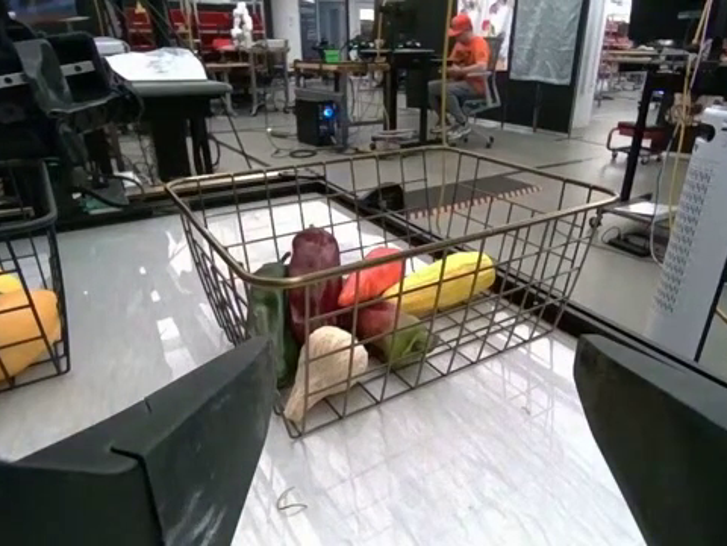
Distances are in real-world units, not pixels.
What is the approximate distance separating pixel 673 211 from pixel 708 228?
1954 millimetres

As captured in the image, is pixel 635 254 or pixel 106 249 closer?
pixel 106 249

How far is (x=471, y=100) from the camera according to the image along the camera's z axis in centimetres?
488.9

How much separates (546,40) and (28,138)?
21.802ft

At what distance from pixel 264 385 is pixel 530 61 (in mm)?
7024

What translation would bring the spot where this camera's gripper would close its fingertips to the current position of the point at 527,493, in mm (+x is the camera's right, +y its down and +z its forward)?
(79, 106, 165)

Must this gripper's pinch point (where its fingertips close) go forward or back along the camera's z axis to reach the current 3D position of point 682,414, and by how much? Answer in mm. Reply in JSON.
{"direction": "back", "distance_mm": 35}

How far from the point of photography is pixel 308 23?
5143 millimetres

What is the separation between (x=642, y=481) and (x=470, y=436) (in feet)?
0.794

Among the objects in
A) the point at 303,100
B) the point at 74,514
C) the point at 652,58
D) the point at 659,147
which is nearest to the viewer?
the point at 74,514

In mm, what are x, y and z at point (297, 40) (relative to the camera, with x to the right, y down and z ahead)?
(-686, -2434, 5183)

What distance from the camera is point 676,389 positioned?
77 millimetres

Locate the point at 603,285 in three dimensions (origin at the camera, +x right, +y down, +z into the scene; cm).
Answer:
(123.0, 6.6, 247.5)

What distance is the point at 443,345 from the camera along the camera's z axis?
40.3 cm

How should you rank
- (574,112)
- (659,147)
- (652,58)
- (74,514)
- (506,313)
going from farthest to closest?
(574,112), (659,147), (652,58), (506,313), (74,514)

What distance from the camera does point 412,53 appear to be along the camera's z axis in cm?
454.0

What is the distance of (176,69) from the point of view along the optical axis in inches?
46.06

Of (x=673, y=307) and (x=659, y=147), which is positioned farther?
(x=659, y=147)

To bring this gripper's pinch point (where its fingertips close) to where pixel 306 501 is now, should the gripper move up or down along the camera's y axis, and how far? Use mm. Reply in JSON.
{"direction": "down", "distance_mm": 109}

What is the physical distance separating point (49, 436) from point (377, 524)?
22.1 centimetres

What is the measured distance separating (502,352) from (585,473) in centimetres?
12.7

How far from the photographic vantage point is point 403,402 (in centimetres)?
34.5

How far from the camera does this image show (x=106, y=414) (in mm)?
340

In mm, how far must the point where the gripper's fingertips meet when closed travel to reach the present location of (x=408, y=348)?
251

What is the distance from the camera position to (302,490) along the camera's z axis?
282 millimetres

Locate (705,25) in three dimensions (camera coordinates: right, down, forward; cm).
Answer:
(168.0, -121.8, 234.8)

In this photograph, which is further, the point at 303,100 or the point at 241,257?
the point at 303,100
